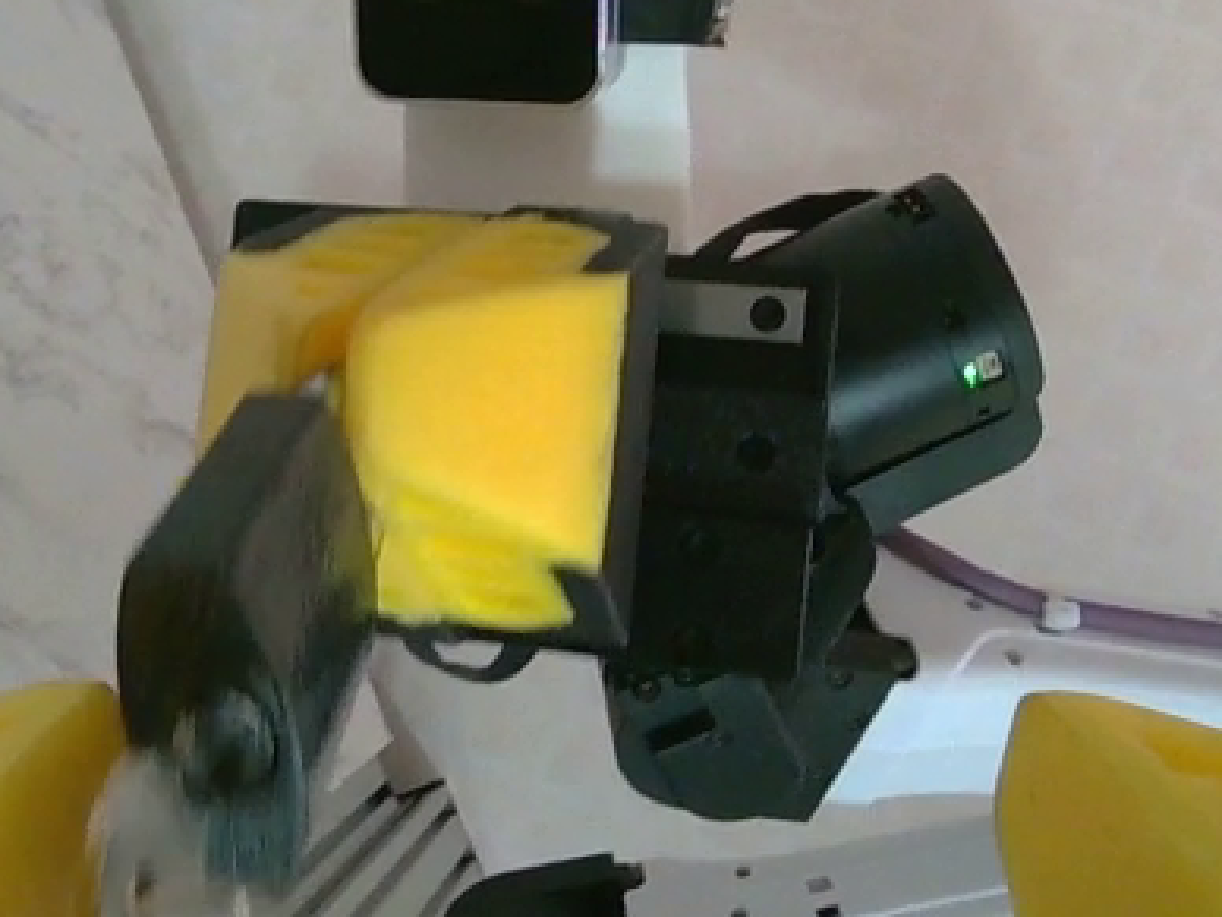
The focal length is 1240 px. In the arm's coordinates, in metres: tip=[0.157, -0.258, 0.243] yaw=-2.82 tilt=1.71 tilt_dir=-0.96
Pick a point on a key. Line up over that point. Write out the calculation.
Key: pixel (231, 634)
Spot straight below the gripper: (303, 867)
Gap right in the image ≈ -0.021 m
Gap up in the image ≈ -0.005 m (measured parallel to the ground, though from here the point appears above the landing spot)
Image right, in the arm's axes = (cos(yaw), sin(yaw)) = (cos(-2.82), sin(-2.82)) = (-0.949, -0.316)
Image up, in the arm's axes = (-sin(yaw), cos(yaw)) = (0.316, -0.949)
Move = gap right * image right + gap up * image up = -0.021 * (-0.949, -0.316) + (-0.005) * (0.316, -0.949) = (0.018, 0.011) m
Target = tip + move = (0.157, -0.258) + (0.018, 0.011) = (0.175, -0.247) m
Length of the move = sqrt(0.018^2 + 0.011^2) = 0.021 m
Lined up before the move (within 0.02 m)? 0.021 >= 0.02, so no
